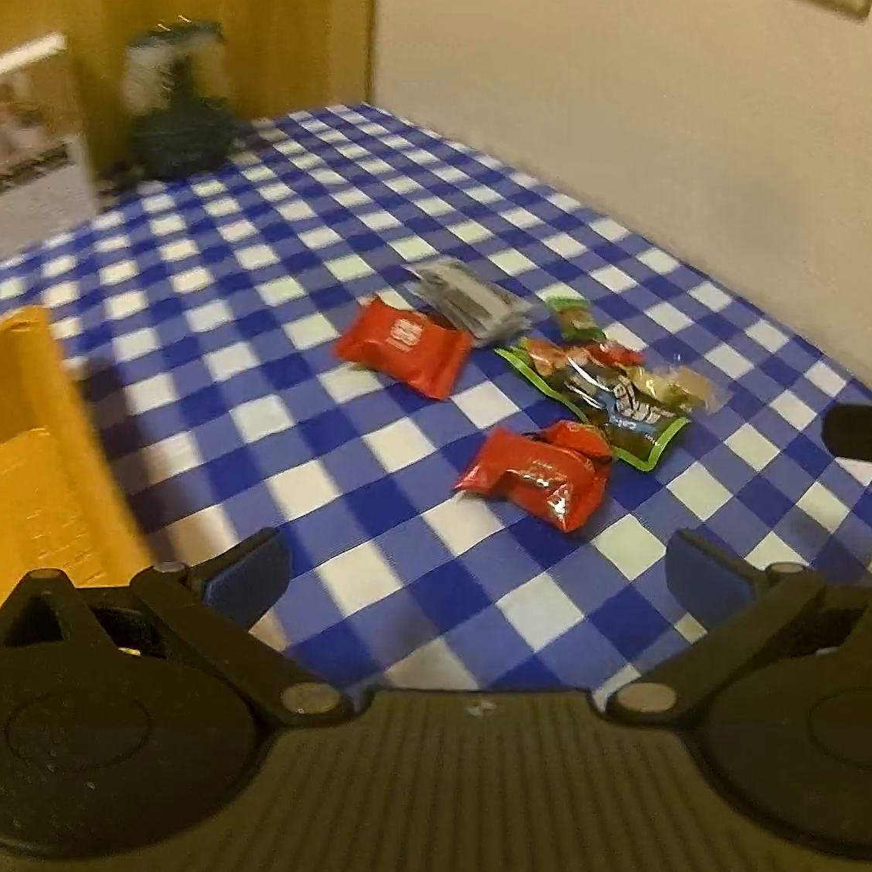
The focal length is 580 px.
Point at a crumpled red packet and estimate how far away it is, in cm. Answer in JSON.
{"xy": [541, 473], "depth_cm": 24.6}
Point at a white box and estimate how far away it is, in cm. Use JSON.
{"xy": [18, 146], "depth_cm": 35.5}
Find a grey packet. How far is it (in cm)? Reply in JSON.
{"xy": [468, 296], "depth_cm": 35.4}
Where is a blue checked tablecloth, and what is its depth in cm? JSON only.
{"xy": [202, 339], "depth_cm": 33.8}
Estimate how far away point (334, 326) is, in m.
0.36
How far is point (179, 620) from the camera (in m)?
0.07
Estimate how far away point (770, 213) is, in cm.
37.6
